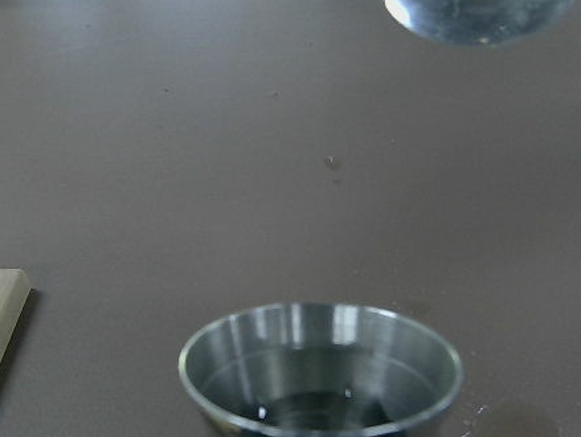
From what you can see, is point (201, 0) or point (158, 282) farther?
point (201, 0)

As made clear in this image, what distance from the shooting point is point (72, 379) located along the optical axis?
31.5 centimetres

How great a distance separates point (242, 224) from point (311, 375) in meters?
0.275

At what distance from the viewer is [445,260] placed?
1.204 ft

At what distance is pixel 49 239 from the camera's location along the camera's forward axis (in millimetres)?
395

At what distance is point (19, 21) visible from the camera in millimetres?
646

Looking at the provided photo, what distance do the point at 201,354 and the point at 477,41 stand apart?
7.9 centimetres

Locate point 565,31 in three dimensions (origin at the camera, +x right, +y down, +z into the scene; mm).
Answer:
(248, -169, 568)

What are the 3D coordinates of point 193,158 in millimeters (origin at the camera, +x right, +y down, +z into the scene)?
(-71, -45, 453)

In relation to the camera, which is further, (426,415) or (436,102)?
(436,102)

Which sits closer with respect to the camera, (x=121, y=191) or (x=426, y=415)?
(x=426, y=415)

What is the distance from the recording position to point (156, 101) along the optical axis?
1.689ft

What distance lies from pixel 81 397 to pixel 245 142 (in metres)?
0.229

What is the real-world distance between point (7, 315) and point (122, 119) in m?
0.211

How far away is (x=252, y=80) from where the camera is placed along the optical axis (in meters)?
0.533

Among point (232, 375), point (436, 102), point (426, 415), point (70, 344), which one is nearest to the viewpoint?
point (426, 415)

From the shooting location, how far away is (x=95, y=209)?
41.4cm

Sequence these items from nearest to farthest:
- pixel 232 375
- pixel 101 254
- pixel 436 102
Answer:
1. pixel 232 375
2. pixel 101 254
3. pixel 436 102

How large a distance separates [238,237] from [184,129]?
0.439 ft

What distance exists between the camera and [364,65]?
541 millimetres

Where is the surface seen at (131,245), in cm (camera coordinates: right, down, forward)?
(-10.1, 1.7, 38.7)

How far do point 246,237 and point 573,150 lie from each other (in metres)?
0.237

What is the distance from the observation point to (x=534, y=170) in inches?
16.70
